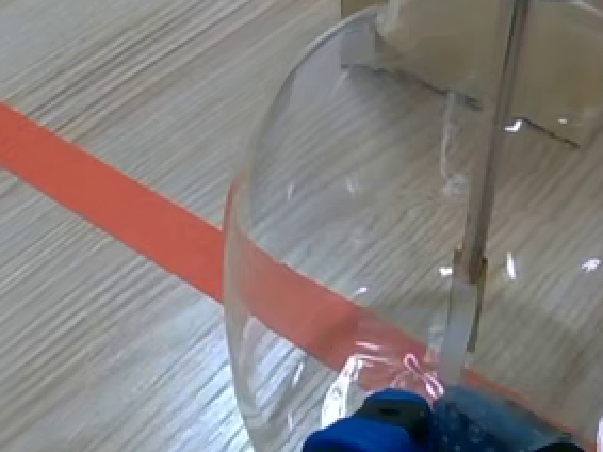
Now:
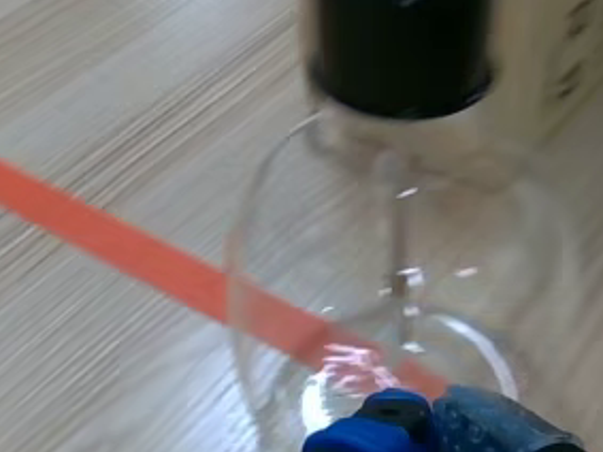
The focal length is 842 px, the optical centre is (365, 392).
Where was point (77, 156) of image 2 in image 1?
[48, 75]
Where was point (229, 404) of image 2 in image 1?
[221, 412]
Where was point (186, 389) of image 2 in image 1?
[164, 389]
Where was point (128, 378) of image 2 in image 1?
[89, 370]
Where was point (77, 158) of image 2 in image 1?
[48, 77]
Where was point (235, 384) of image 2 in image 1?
[230, 386]
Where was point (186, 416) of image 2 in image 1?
[161, 428]
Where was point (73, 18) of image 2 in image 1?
out of view
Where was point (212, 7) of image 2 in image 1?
out of view
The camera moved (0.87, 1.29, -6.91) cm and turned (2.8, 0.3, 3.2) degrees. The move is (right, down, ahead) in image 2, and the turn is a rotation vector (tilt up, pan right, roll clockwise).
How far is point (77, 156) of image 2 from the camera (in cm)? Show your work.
Match in image 1: (48, 75)
Lens distortion: small
With the camera's turn undone = (48, 75) rotated by (-2.8, -0.3, -3.2) degrees = (32, 138)
Parallax in x = 32 - 77 = -45 px
Pixels from centre = 32 - 365 = -333 px
Depth = (focal length × move right - pixels from centre × move ahead) / parallax = (842 × 0.87 - (-333) × (-6.91)) / (-45) = (732.54 - 2301.03) / (-45) = -1568.49 / (-45) = 34.9 cm
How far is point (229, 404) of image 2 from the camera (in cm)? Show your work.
Match in image 1: (221, 412)
Lens distortion: small
With the camera's turn undone = (221, 412) rotated by (-2.8, -0.3, -3.2) degrees = (219, 461)
Parallax in y = 461 - 404 = 57 px
Pixels from centre = 461 - 392 = 69 px
Depth = (focal length × move down - pixels from centre × move ahead) / parallax = (842 × 1.29 - 69 × (-6.91)) / 57 = (1086.18 - (-476.79)) / 57 = 1562.97 / 57 = 27.4 cm
